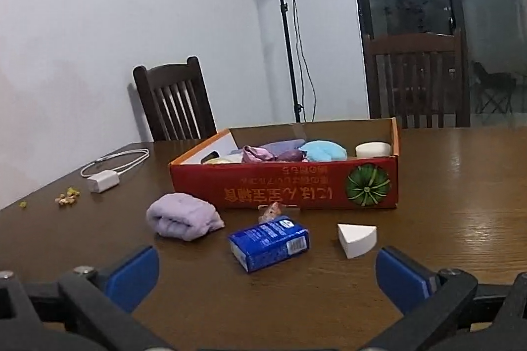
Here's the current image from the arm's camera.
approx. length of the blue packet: 0.079 metres
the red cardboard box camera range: 0.478 metres
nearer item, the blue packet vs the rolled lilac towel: The blue packet
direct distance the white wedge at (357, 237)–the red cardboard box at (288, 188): 0.140 metres
